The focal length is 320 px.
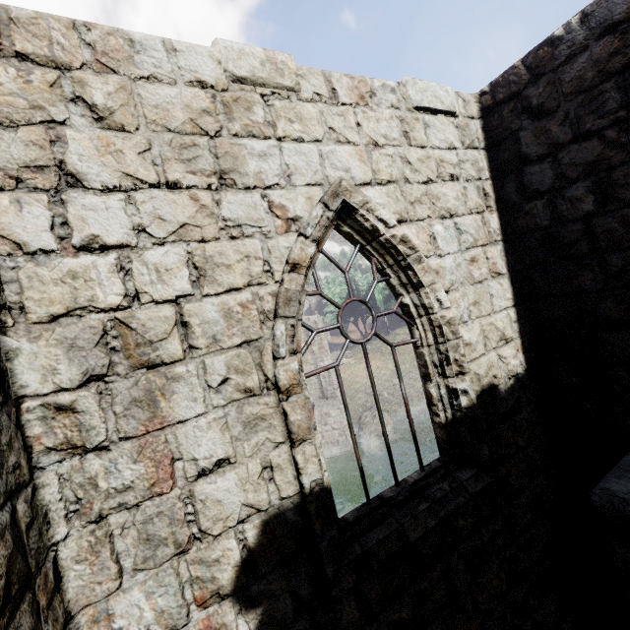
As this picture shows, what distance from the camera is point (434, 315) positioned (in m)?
3.40

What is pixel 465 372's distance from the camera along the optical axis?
341 cm

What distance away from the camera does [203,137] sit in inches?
97.0

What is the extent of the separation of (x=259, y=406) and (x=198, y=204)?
160cm

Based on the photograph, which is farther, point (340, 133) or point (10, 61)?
point (340, 133)

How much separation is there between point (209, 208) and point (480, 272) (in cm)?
318

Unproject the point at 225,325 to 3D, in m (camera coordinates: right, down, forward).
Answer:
(-0.67, 0.08, 2.37)

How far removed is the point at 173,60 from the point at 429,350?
3497 mm

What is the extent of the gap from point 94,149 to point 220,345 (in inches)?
61.6

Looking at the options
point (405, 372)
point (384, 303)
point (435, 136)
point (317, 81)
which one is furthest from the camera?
point (384, 303)

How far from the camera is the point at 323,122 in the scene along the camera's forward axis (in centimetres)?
302

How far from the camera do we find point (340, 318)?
10.1 feet

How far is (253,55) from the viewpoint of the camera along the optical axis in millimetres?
2727

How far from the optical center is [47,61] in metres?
2.05

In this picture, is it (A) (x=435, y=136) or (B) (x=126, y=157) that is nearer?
(B) (x=126, y=157)

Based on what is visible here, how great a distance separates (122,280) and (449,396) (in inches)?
128

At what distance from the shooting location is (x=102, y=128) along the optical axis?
2.15 m

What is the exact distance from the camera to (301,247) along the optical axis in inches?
106

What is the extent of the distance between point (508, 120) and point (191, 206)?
405 cm

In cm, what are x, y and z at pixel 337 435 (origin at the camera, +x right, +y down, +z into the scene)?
(164, 892, 2330)

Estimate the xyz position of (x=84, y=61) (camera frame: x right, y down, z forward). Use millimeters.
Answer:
(-1574, -1729, 2148)

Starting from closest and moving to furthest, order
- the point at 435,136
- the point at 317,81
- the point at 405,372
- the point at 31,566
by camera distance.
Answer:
the point at 31,566, the point at 317,81, the point at 435,136, the point at 405,372

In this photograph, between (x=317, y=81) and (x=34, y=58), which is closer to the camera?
(x=34, y=58)
